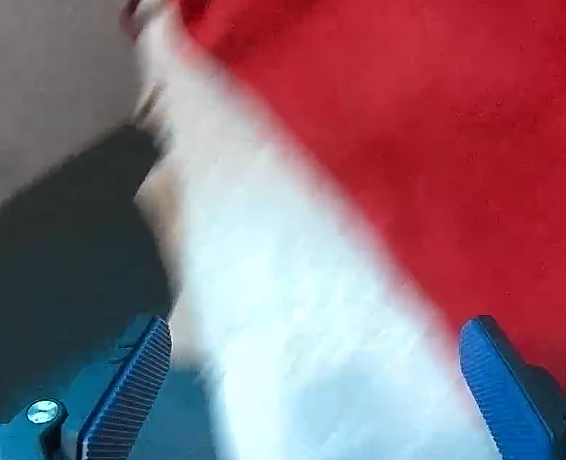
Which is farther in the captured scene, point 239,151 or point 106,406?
point 239,151

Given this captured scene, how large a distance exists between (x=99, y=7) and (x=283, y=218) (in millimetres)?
323

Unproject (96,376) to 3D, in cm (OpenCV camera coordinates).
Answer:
(-3.9, 3.1, 8.6)

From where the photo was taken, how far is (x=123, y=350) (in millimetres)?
96

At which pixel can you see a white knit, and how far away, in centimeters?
(315,357), 21.5 centimeters

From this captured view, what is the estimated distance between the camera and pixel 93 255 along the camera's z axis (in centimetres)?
37.5

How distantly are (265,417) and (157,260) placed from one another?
17.1cm

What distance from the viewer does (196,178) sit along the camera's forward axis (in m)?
0.28

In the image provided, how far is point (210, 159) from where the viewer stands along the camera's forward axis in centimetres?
27.0

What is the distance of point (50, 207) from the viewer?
0.46 meters

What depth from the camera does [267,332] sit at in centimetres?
23.1

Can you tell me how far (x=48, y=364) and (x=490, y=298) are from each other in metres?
0.31

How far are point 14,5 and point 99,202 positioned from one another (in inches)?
9.00

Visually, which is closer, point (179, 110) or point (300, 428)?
point (300, 428)

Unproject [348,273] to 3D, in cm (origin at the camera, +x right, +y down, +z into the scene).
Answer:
(3.1, 2.1, 21.6)

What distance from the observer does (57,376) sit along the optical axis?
298 millimetres

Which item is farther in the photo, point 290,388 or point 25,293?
point 25,293

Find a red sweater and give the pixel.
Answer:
(520, 64)

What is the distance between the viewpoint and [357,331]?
209 millimetres
